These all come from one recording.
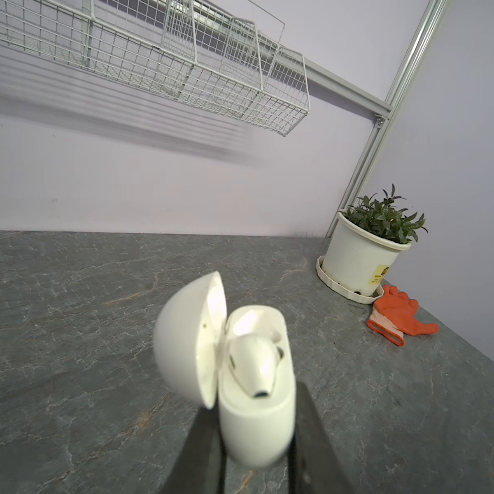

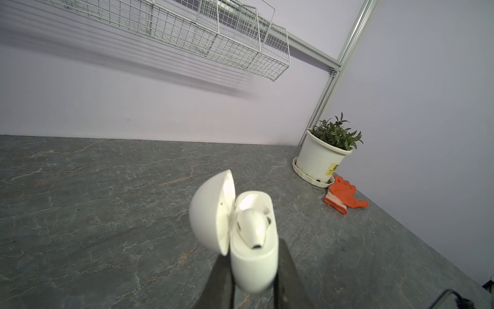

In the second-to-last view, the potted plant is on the right.
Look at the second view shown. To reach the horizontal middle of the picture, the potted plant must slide left.
